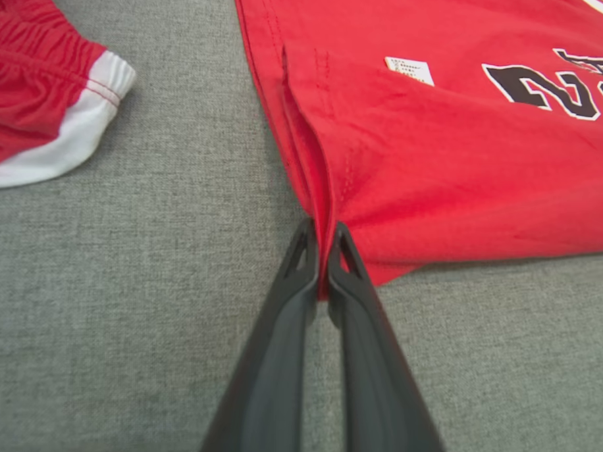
Comparing the surface at column 46, row 340 with the surface at column 600, row 323, the nearer to the camera is the surface at column 46, row 340.
As the crow flies, the surface at column 319, row 391 to the surface at column 600, row 323 is 13.4 cm.
The direct distance between the surface at column 21, row 39 and the surface at column 251, row 109 works out to 8.1 cm.
